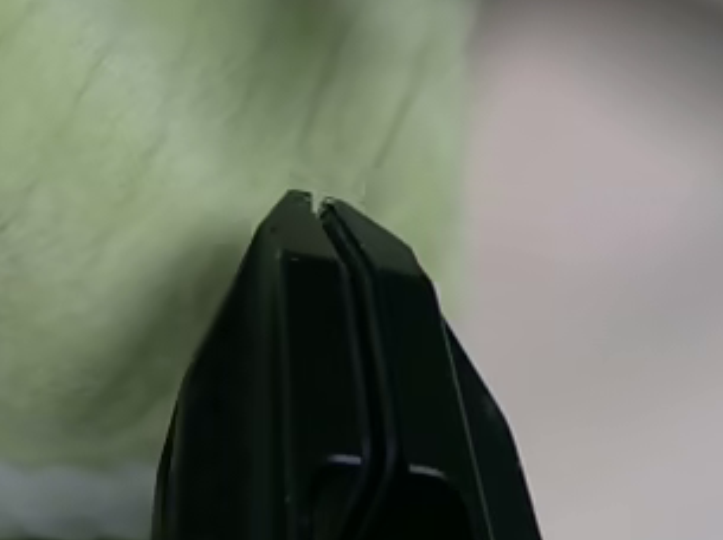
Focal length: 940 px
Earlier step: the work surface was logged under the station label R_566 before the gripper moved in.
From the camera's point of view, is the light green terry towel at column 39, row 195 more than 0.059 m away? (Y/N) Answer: Y
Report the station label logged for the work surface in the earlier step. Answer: R_566
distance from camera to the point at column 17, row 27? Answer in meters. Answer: Around 0.151 m
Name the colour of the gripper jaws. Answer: The gripper jaws are black.
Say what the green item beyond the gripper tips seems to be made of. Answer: Soft fabric
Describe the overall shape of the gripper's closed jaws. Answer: Tapered, narrowing to a blunt tip
